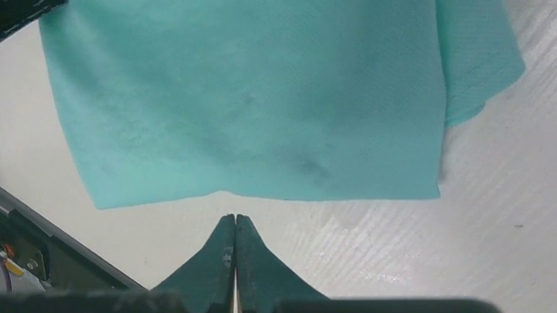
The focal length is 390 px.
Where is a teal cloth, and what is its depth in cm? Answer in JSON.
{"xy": [272, 65], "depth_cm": 17.7}
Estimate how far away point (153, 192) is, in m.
0.241
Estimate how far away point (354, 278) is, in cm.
25.2
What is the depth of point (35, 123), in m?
0.347
